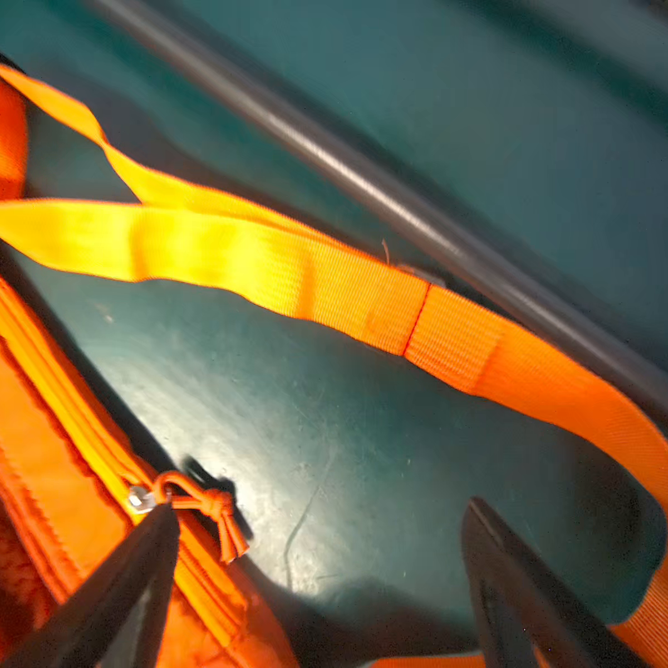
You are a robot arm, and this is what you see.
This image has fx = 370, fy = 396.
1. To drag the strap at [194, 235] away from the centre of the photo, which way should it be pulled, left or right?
left
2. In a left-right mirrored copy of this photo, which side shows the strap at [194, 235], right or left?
right
